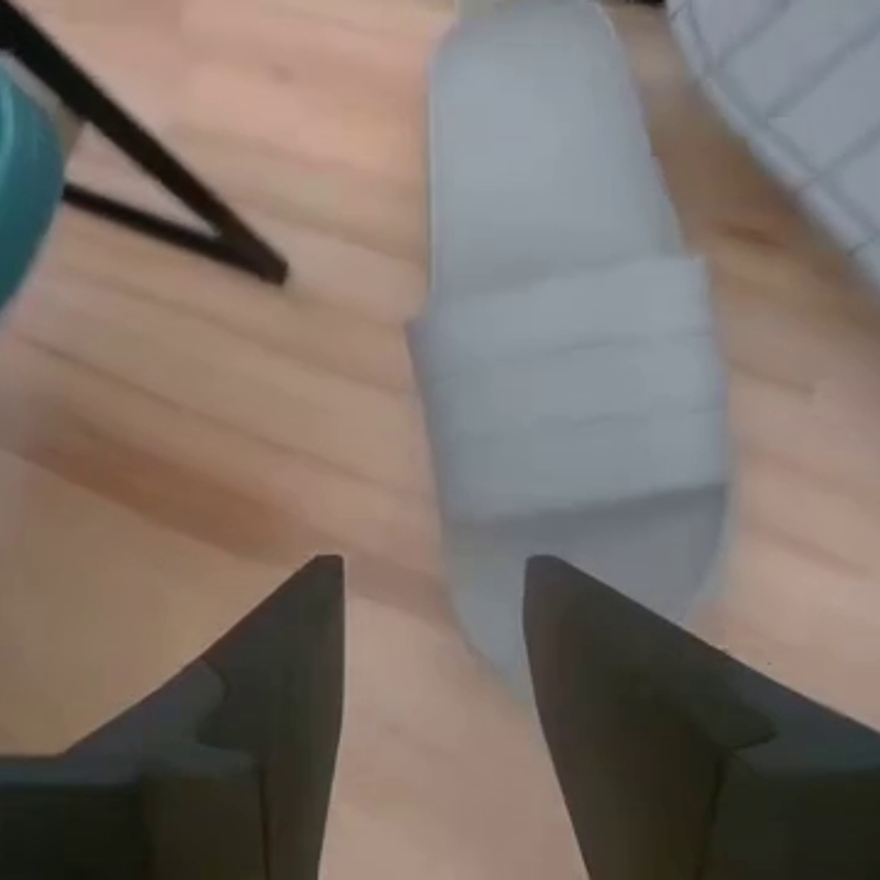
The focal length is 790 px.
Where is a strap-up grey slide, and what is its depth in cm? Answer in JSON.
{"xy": [568, 370], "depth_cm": 24.6}
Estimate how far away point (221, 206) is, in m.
0.283
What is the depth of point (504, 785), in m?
0.286
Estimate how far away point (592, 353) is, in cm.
24.4
